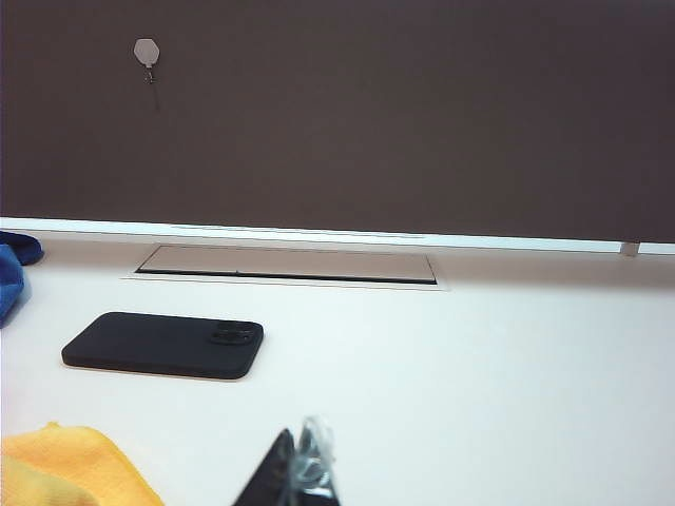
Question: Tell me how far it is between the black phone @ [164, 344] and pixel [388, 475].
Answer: I get 23.4 centimeters.

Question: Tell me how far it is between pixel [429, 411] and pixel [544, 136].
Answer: I get 44.5 centimeters.

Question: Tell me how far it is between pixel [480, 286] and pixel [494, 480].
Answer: I get 31.1 centimeters.

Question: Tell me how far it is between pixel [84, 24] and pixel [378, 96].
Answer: I get 37.5 centimeters.

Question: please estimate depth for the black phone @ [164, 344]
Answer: It's roughly 43.4 centimeters from the lens.

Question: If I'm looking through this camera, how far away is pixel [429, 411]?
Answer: That's 37.8 centimeters.

